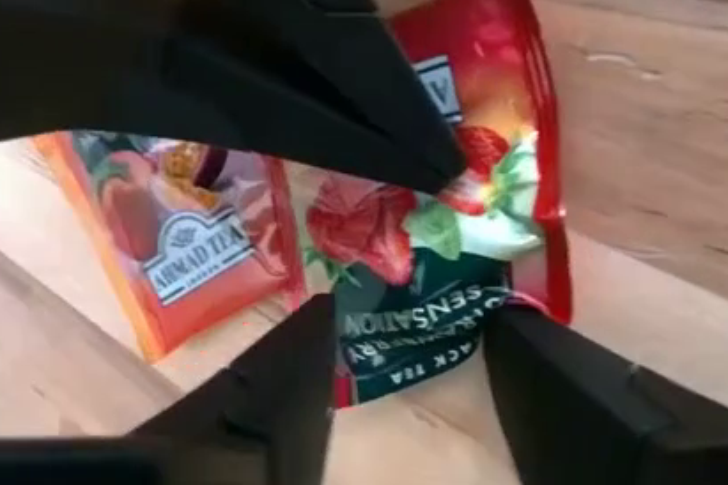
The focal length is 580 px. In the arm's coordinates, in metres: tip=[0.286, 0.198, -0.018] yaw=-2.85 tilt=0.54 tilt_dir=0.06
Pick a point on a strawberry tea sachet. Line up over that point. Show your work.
Strawberry tea sachet: at (454, 225)
Spot straight below the gripper: (423, 315)
Gap right in the image: about 0.006 m
Gap up in the image: about 0.019 m
Image right, in the arm's axes = (cos(yaw), sin(yaw)) = (cos(-2.85), sin(-2.85)) = (-0.958, -0.287)
Image up, in the arm's axes = (-sin(yaw), cos(yaw)) = (0.287, -0.958)
Move = gap right * image right + gap up * image up = 0.006 * (-0.958, -0.287) + 0.019 * (0.287, -0.958) = (0.000, -0.020) m
New position = tip + move = (0.286, 0.198) + (0.000, -0.020) = (0.286, 0.178) m
Distance to move = sqrt(0.000^2 + (-0.020)^2) = 0.02000 m
Lined up already (within 0.02 m)? 0.02000 >= 0.02, so no
